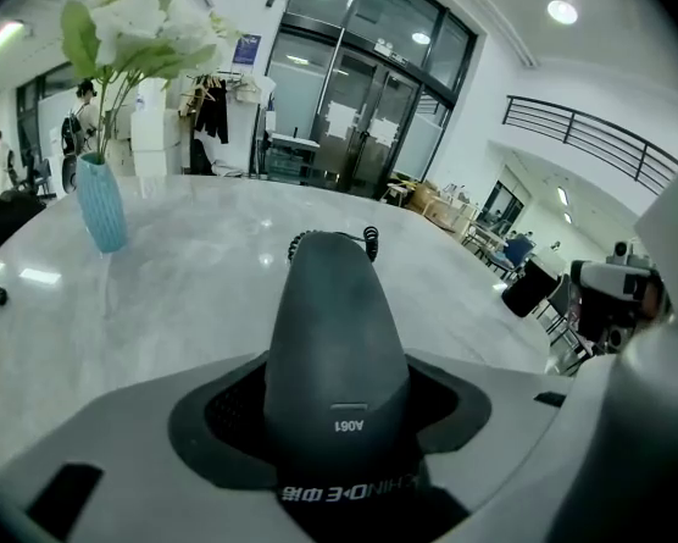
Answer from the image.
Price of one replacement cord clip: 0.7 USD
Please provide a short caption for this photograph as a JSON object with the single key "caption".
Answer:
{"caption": "A dark handset marked A061 in the foreground of a bright indoor space"}
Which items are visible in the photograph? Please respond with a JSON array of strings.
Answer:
["dark handset", "coiled cord", "blue vase", "white flowers", "table", "glass doors", "hanging clothes", "railing", "chairs", "ceiling lights"]
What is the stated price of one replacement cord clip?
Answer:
The stated price of one replacement cord clip is 0.7 USD.
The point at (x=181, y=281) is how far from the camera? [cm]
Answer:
~16.2 centimetres
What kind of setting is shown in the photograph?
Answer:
The photograph shows a bright indoor space with white walls and glass doors.
